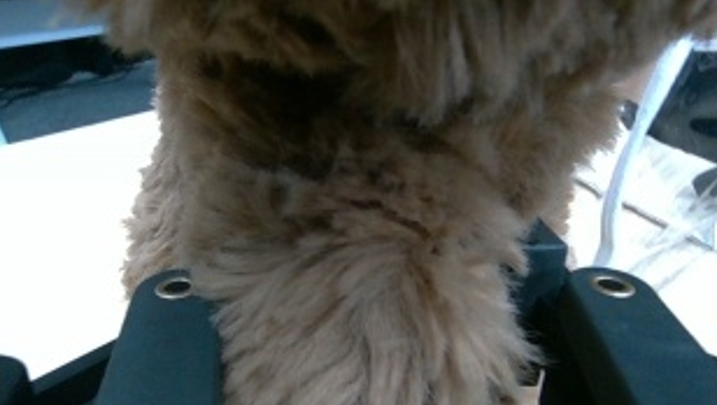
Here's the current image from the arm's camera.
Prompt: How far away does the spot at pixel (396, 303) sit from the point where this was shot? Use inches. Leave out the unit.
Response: 2.6

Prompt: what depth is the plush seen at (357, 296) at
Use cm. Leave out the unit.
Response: 6.7

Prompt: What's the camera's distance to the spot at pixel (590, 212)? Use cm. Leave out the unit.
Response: 43.3

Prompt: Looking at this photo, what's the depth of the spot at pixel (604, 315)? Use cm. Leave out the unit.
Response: 7.1

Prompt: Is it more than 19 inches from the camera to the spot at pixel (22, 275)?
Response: nope

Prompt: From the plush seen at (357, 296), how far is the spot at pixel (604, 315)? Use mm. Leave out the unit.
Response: 35

